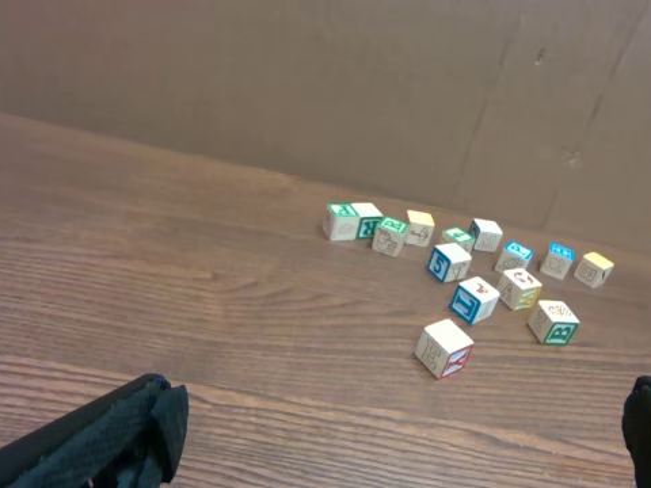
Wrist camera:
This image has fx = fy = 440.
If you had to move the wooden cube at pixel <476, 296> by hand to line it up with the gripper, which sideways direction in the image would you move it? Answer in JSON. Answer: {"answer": "left"}
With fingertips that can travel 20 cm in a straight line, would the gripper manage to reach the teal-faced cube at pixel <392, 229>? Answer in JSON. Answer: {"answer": false}
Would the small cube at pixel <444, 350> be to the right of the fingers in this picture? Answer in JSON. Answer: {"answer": true}
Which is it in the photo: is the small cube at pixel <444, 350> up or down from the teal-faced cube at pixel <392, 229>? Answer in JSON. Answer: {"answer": "down"}
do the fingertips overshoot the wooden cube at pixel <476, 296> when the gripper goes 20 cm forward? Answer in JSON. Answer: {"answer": false}
